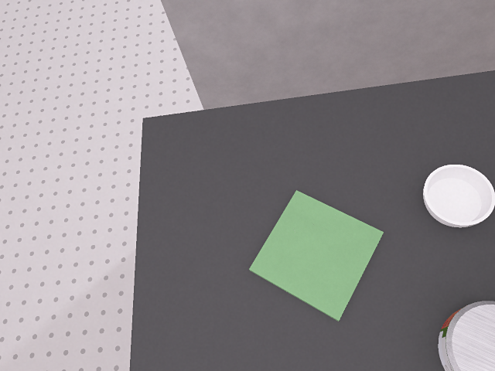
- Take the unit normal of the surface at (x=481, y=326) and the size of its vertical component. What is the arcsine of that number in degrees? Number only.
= 90
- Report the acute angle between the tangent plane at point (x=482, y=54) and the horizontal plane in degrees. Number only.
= 90
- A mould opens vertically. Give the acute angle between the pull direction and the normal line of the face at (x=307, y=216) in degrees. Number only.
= 0
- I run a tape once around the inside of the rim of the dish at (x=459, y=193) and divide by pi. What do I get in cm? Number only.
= 6.3
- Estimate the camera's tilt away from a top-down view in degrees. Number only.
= 26
